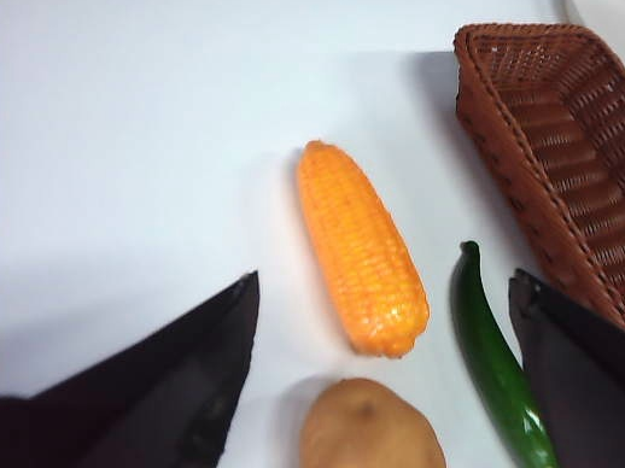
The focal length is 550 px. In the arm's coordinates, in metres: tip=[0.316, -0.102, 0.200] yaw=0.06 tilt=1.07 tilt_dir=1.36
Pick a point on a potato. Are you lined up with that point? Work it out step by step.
Potato: at (371, 425)
Where the gripper would land if it went straight down: (225, 442)
Offset right in the picture ≈ 0.046 m
Offset up in the picture ≈ -0.003 m
Picture right, in the arm's axes = (cos(yaw), sin(yaw)) = (cos(0.06), sin(0.06)) = (0.998, 0.060)
Picture up, in the arm's axes = (-sin(yaw), cos(yaw)) = (-0.060, 0.998)
Move = offset right * picture right + offset up * picture up = 0.046 * (0.998, 0.060) + (-0.003) * (-0.060, 0.998) = (0.046, 0.000) m
New position = tip + move = (0.316, -0.102) + (0.046, 0.000) = (0.362, -0.102) m
Length of the move = sqrt(0.046^2 + 0.000^2) = 0.046 m
Lined up (within 0.02 m)? 0.046 >= 0.02, so no
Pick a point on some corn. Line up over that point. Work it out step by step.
Corn: at (358, 246)
Where the gripper would land if it went straight down: (225, 442)
Offset right in the picture ≈ 0.040 m
Offset up in the picture ≈ 0.082 m
Picture right, in the arm's axes = (cos(yaw), sin(yaw)) = (cos(0.06), sin(0.06)) = (0.998, 0.060)
Picture up, in the arm's axes = (-sin(yaw), cos(yaw)) = (-0.060, 0.998)
Move = offset right * picture right + offset up * picture up = 0.040 * (0.998, 0.060) + 0.082 * (-0.060, 0.998) = (0.035, 0.084) m
New position = tip + move = (0.316, -0.102) + (0.035, 0.084) = (0.351, -0.018) m
Length of the move = sqrt(0.035^2 + 0.084^2) = 0.091 m
Lined up to begin with (within 0.02 m)? 0.091 >= 0.02, so no
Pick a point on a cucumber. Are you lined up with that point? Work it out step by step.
Cucumber: at (497, 361)
Where the gripper would land if it went straight down: (225, 442)
Offset right in the picture ≈ 0.138 m
Offset up in the picture ≈ 0.046 m
Picture right, in the arm's axes = (cos(yaw), sin(yaw)) = (cos(0.06), sin(0.06)) = (0.998, 0.060)
Picture up, in the arm's axes = (-sin(yaw), cos(yaw)) = (-0.060, 0.998)
Move = offset right * picture right + offset up * picture up = 0.138 * (0.998, 0.060) + 0.046 * (-0.060, 0.998) = (0.135, 0.054) m
New position = tip + move = (0.316, -0.102) + (0.135, 0.054) = (0.451, -0.048) m
Length of the move = sqrt(0.135^2 + 0.054^2) = 0.145 m
Lined up (within 0.02 m)? 0.145 >= 0.02, so no
